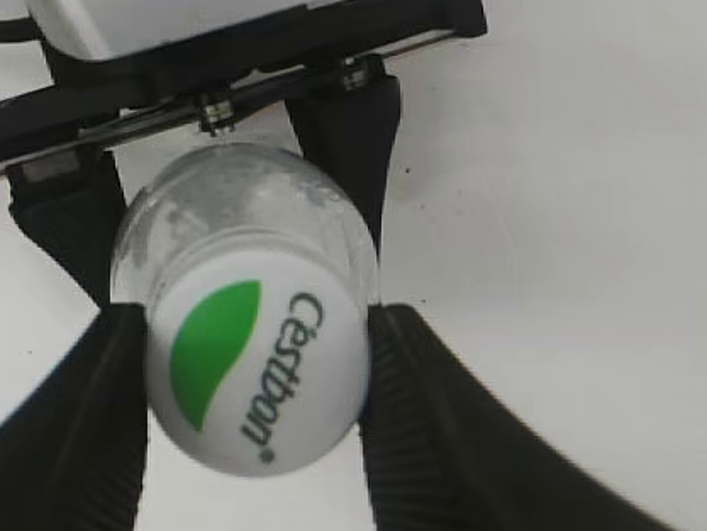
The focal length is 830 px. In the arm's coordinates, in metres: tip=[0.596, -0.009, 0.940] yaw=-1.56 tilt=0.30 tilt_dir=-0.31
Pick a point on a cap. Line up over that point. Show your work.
Cap: at (255, 372)
Spot straight below the gripper: (258, 370)
Error right in the image: about -0.002 m
Error up in the image: about 0.003 m
Image right, in the arm's axes = (cos(yaw), sin(yaw)) = (cos(-1.56), sin(-1.56)) = (0.011, -1.000)
Image up, in the arm's axes = (-sin(yaw), cos(yaw)) = (1.000, 0.011)
Move = error right * image right + error up * image up = -0.002 * (0.011, -1.000) + 0.003 * (1.000, 0.011) = (0.003, 0.002) m
Goal = tip + move = (0.596, -0.009) + (0.003, 0.002) = (0.599, -0.007) m
Length of the move = sqrt(0.003^2 + 0.002^2) = 0.004 m
Lined up already (within 0.02 m)? 0.004 < 0.02, so yes
